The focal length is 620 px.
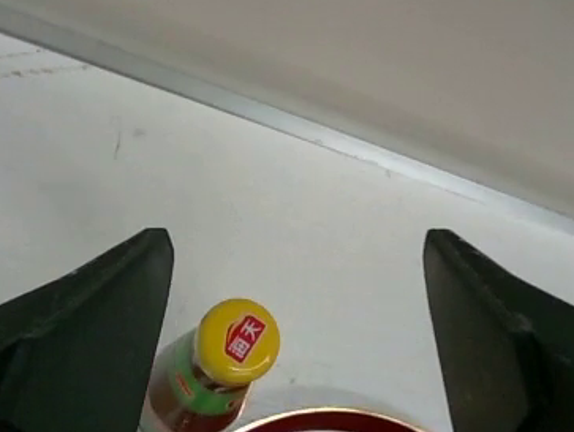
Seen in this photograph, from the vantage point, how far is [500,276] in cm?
10.8

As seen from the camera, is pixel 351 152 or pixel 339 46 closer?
pixel 339 46

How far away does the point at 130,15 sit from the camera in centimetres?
49.3

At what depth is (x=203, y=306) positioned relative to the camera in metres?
0.442

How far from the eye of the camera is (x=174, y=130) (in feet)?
1.615

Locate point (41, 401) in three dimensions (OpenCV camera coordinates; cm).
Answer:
(-3.4, 2.5, 8.8)

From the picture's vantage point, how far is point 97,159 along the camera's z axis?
1.520 ft

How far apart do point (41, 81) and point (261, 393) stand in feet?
0.937

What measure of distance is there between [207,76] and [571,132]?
1.016ft

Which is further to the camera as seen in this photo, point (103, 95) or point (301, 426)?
point (103, 95)

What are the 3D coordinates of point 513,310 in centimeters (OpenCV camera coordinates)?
(3.4, 1.4, 9.2)

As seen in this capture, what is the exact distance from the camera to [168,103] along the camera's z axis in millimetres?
501

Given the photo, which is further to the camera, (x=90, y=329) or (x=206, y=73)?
(x=206, y=73)

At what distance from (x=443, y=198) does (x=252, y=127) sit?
181 millimetres

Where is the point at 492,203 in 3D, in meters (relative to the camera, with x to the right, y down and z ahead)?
(0.190, -0.012, 0.560)

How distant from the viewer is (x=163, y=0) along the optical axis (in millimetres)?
469

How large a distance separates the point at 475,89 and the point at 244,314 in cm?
31.2

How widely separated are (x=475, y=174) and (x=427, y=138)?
0.209 ft

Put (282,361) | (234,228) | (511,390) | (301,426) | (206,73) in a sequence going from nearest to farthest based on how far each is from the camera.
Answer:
(511,390) → (301,426) → (282,361) → (234,228) → (206,73)

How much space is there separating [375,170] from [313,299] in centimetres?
13.5

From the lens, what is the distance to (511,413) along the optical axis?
87mm

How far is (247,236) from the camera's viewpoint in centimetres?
47.5

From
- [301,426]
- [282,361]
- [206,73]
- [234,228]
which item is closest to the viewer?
[301,426]
